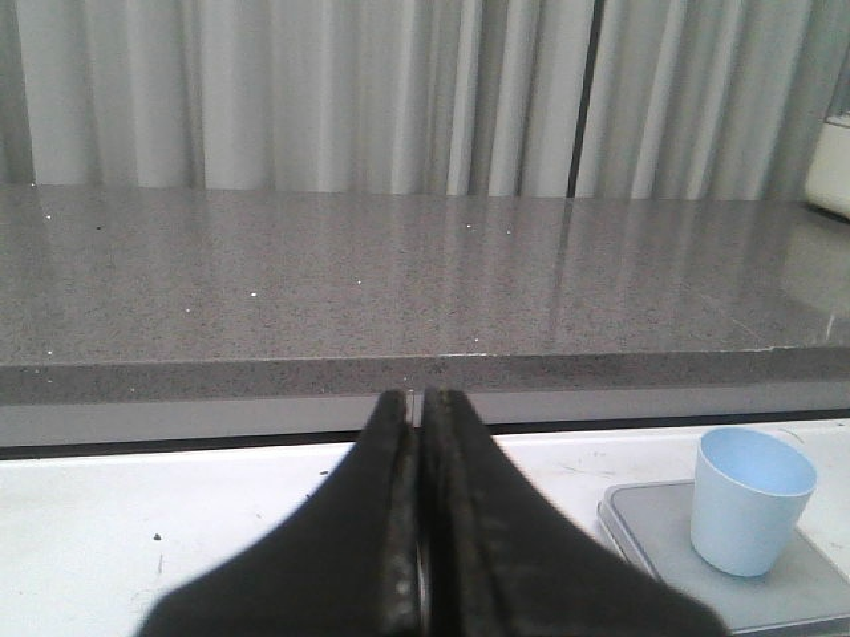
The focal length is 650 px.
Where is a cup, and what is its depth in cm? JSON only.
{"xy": [752, 499], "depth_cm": 42.9}
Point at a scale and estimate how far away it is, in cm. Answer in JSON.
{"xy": [650, 524], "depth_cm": 50.6}
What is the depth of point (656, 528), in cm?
50.2
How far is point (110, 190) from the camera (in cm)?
110.5
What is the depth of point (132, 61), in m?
1.05
